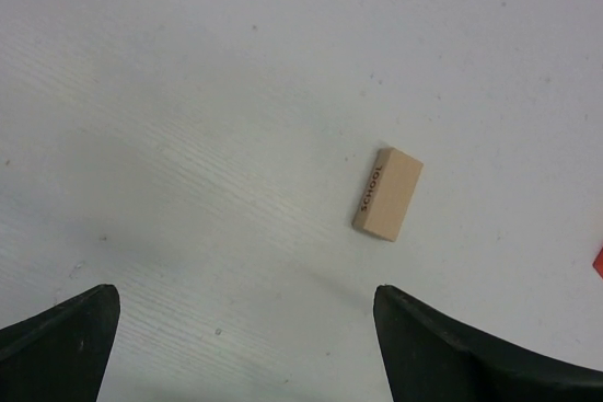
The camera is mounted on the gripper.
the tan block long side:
5.9 cm.
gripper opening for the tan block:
3.2 cm.
